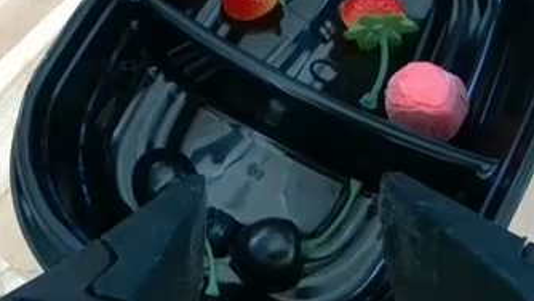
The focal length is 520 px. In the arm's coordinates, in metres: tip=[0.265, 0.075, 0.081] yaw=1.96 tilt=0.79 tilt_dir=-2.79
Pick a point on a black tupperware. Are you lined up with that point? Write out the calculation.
Black tupperware: at (199, 93)
Spot straight below the gripper: (257, 258)
Error right in the picture ≈ -0.022 m
Error up in the picture ≈ 0.068 m
Picture right, in the arm's axes = (cos(yaw), sin(yaw)) = (cos(1.96), sin(1.96)) = (-0.379, 0.925)
Picture up, in the arm's axes = (-sin(yaw), cos(yaw)) = (-0.925, -0.379)
Move = error right * picture right + error up * picture up = -0.022 * (-0.379, 0.925) + 0.068 * (-0.925, -0.379) = (-0.055, -0.046) m
New position = tip + move = (0.265, 0.075) + (-0.055, -0.046) = (0.210, 0.029) m
Length of the move = sqrt((-0.055)^2 + (-0.046)^2) = 0.072 m
Lined up (within 0.02 m)? 0.072 >= 0.02, so no
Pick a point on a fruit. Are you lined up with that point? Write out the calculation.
Fruit: at (376, 21)
Spot straight below the gripper: (257, 258)
Error right in the picture ≈ 0.052 m
Error up in the picture ≈ 0.095 m
Picture right, in the arm's axes = (cos(yaw), sin(yaw)) = (cos(1.96), sin(1.96)) = (-0.379, 0.925)
Picture up, in the arm's axes = (-sin(yaw), cos(yaw)) = (-0.925, -0.379)
Move = error right * picture right + error up * picture up = 0.052 * (-0.379, 0.925) + 0.095 * (-0.925, -0.379) = (-0.108, 0.012) m
New position = tip + move = (0.265, 0.075) + (-0.108, 0.012) = (0.157, 0.087) m
Length of the move = sqrt((-0.108)^2 + 0.012^2) = 0.109 m
Lined up (within 0.02 m)? 0.109 >= 0.02, so no
